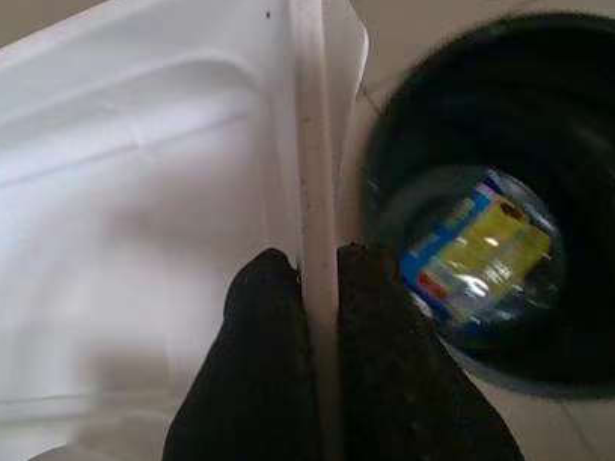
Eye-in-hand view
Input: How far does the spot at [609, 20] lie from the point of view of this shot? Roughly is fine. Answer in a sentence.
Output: That's 44 centimetres.
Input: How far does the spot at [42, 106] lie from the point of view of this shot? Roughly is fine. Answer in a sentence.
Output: That's 15 centimetres.
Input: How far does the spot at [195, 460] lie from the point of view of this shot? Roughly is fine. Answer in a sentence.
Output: That's 6 centimetres.
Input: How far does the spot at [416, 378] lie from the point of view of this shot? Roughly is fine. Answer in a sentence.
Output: That's 6 centimetres.
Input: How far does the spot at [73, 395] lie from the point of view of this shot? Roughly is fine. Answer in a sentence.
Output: That's 16 centimetres.
